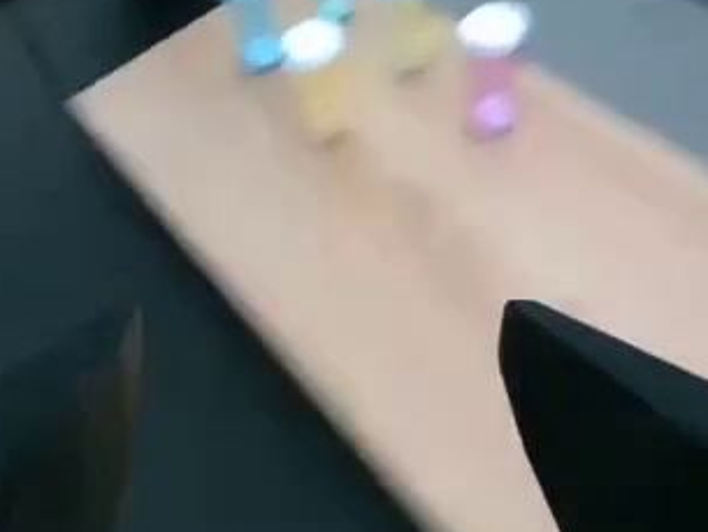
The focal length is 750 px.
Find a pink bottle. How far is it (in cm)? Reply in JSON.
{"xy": [493, 26], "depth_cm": 34.2}
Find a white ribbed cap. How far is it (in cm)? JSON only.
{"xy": [314, 42], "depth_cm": 35.4}
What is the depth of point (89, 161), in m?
0.49
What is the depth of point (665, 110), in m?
1.48
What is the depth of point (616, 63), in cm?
158.0
